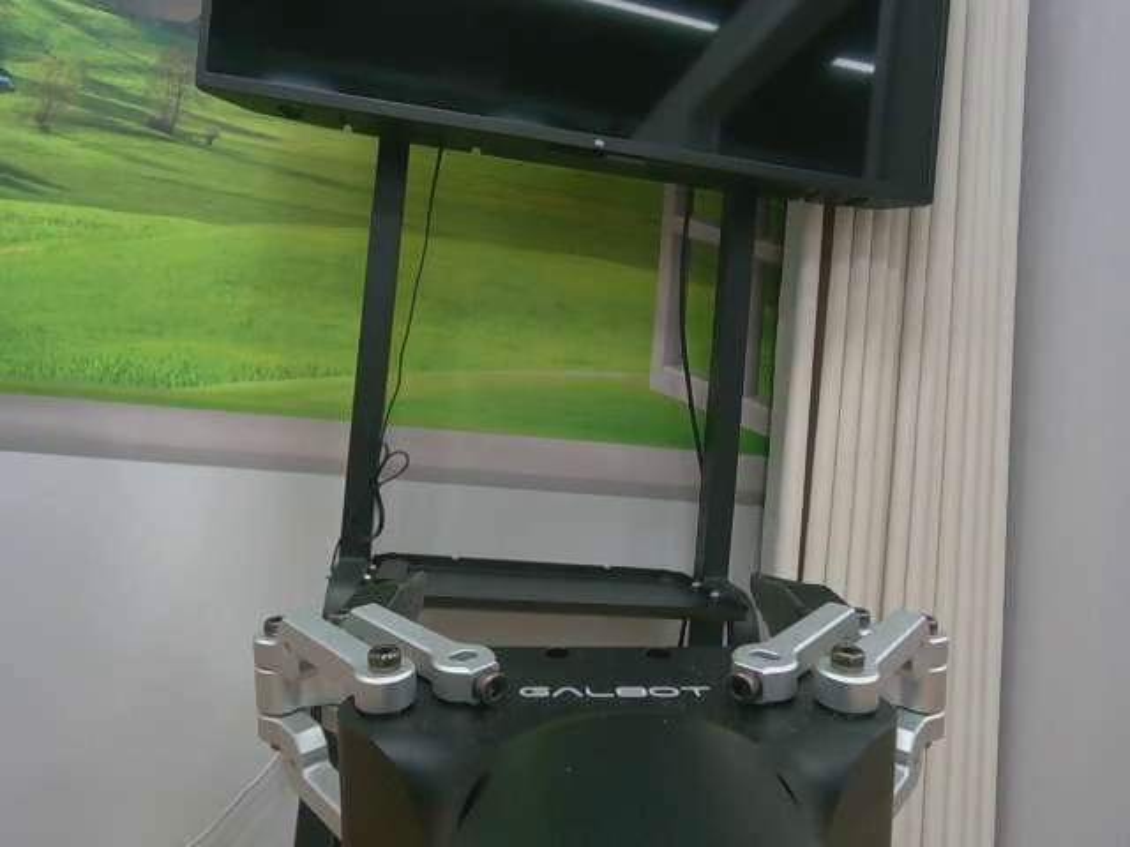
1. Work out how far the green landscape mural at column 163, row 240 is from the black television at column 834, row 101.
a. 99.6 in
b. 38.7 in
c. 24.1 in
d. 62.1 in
b
